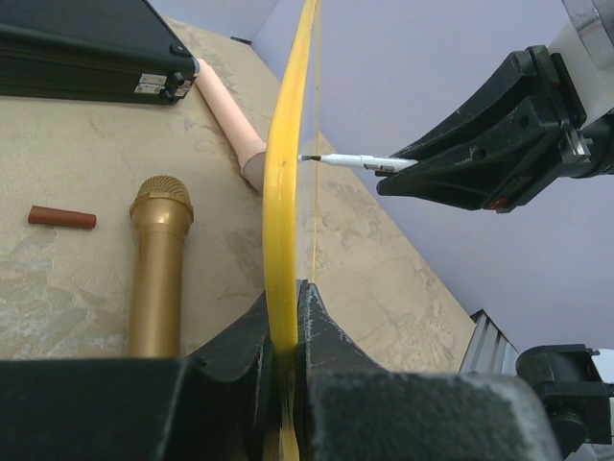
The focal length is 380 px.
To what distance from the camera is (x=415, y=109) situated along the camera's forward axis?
0.664 metres

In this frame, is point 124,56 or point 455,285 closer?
point 124,56

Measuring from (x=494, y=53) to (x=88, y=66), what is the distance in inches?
22.35

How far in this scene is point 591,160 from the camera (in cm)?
23.8

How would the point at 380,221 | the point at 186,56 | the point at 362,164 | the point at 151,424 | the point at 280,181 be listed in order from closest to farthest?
the point at 151,424 < the point at 280,181 < the point at 362,164 < the point at 186,56 < the point at 380,221

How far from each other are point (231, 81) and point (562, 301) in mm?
649

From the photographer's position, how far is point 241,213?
415mm

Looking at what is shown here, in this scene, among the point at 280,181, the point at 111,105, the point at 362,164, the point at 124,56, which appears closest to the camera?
the point at 280,181

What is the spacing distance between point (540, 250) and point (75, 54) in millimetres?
670

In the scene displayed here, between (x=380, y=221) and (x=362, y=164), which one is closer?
(x=362, y=164)

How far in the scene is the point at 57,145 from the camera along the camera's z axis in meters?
0.311

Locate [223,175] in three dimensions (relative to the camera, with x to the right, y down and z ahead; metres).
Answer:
(-0.105, -0.068, 0.437)

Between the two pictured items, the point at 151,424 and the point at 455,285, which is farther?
the point at 455,285

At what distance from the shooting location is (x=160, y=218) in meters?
0.284

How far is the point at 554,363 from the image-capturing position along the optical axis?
366 millimetres

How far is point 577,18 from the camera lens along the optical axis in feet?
0.556

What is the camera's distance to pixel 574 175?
0.804 ft

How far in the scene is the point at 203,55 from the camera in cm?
60.1

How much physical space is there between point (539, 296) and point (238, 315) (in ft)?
1.747

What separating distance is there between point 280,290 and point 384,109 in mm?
669

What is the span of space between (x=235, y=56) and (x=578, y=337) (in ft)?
2.506

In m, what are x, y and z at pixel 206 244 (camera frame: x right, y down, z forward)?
(-0.101, 0.010, 0.353)

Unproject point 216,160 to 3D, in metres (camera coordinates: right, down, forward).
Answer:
(-0.116, -0.087, 0.446)
